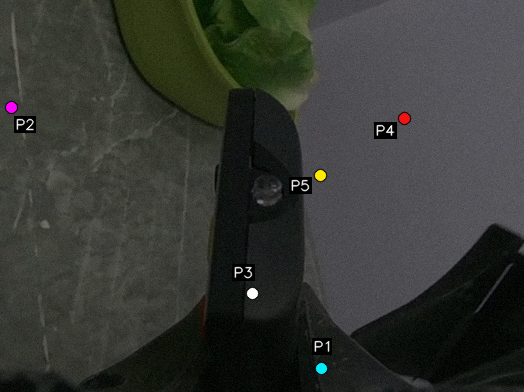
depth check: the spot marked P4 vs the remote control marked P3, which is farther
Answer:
spot marked P4
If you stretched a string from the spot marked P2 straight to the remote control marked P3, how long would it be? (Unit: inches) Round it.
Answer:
11
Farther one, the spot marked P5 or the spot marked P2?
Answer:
spot marked P5
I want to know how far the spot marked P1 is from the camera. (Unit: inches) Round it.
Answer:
3
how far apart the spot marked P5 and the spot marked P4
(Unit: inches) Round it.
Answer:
7
